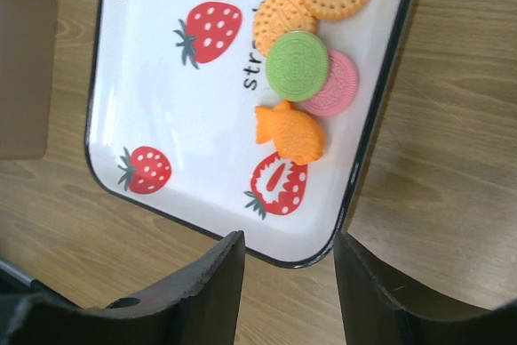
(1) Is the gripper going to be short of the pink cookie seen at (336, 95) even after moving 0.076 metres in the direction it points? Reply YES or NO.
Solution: YES.
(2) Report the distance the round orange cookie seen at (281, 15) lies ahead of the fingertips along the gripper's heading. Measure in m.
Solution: 0.172 metres.
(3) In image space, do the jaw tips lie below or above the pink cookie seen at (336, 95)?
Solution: Below.
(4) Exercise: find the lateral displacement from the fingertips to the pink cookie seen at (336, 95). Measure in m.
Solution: 0.034 metres right.
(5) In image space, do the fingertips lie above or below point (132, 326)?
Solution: Above.
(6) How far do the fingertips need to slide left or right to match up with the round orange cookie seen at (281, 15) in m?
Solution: 0.004 metres left.
